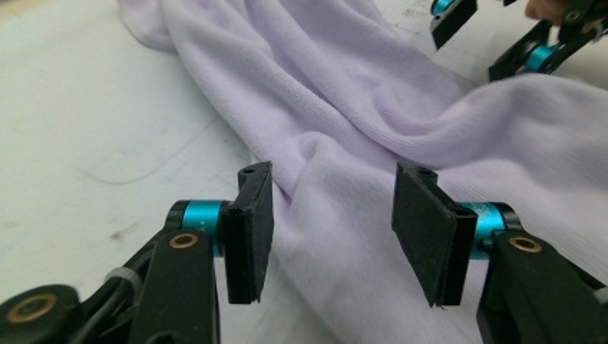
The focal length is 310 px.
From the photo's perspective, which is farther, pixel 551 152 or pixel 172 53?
pixel 172 53

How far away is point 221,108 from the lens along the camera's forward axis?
0.698ft

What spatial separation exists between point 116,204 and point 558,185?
8.98 inches

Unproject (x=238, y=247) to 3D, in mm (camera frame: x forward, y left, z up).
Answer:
(74, 16, -18)

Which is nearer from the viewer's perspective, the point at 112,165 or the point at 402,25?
the point at 112,165

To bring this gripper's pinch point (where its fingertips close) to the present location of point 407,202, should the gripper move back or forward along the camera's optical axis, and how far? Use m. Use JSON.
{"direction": "back", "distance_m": 0.019}

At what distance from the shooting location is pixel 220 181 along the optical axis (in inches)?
7.50

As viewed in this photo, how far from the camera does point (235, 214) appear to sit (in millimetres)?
74

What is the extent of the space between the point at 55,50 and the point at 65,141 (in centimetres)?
10.8

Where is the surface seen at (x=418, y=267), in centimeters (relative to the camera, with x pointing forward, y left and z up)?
(8.6, -3.2, -2.6)

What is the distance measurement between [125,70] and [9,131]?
85 mm

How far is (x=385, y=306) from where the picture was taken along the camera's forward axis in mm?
138

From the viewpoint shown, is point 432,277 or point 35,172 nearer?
point 432,277

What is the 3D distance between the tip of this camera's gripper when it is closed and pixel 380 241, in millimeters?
52

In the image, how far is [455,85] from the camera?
0.23 metres

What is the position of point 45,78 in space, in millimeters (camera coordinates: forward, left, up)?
(233, 196, 71)

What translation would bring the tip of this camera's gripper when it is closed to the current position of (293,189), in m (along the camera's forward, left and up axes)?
(0.069, 0.016, -0.003)

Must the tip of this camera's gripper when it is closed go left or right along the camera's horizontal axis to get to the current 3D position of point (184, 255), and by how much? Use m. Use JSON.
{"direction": "left", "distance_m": 0.035}

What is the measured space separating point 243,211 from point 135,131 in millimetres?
171

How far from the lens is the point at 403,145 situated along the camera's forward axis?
196 millimetres

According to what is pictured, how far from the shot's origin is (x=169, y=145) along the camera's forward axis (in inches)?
8.02

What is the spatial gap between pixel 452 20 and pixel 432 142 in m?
0.11

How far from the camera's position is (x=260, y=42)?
0.23m

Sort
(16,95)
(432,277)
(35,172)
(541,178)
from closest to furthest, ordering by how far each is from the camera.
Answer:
(432,277), (541,178), (35,172), (16,95)

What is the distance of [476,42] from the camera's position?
312 millimetres

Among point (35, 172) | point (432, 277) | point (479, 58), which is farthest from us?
point (479, 58)
